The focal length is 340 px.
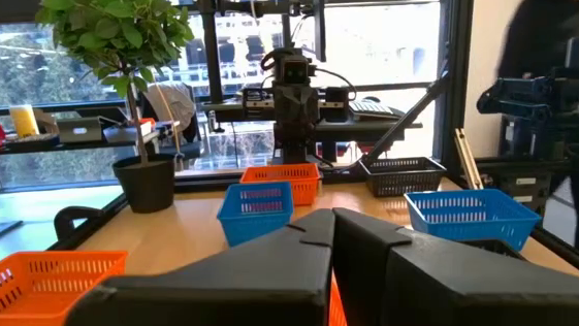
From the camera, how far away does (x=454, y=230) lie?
1.447 feet

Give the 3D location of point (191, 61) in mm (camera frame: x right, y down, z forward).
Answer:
(-797, -829, 2756)

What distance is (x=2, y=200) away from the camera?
3.196 meters

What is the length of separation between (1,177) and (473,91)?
398.6 centimetres

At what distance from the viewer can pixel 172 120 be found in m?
2.755

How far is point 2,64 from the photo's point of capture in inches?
108.28

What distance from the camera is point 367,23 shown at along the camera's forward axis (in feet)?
9.076

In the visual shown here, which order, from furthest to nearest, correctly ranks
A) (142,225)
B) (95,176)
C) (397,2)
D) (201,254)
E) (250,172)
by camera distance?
(95,176), (397,2), (250,172), (142,225), (201,254)

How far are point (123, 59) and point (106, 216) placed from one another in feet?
1.025

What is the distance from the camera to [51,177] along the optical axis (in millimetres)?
3221

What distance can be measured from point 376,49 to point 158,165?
2.547 metres

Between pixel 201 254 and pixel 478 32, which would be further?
pixel 478 32

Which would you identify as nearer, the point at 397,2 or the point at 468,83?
the point at 468,83

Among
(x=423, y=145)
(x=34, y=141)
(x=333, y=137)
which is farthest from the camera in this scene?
(x=34, y=141)

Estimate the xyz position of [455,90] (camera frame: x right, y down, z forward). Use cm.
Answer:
(37.9, -16.6, 74.7)

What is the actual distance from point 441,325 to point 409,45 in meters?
3.129

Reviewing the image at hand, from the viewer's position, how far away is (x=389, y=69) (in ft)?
9.402

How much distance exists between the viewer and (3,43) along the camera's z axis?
2.720 meters

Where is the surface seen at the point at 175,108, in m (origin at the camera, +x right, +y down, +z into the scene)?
(-0.933, -0.446, 2.787)

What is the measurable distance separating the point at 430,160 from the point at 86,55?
695 mm

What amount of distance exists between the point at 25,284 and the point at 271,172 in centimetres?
44.8

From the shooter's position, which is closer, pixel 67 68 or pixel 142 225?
pixel 142 225

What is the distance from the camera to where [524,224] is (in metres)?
0.434
